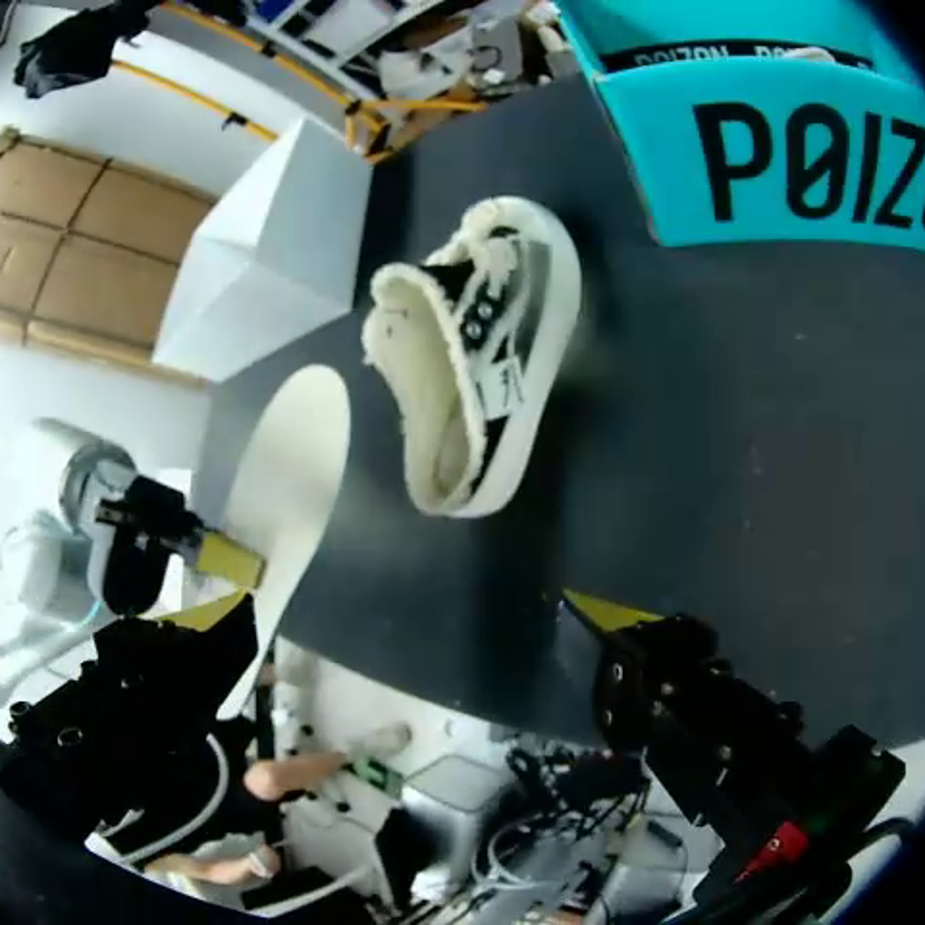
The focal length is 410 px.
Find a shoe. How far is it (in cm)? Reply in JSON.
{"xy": [475, 376], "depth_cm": 23.2}
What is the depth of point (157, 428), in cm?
131.3
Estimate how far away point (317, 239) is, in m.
0.428
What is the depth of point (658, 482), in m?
0.223
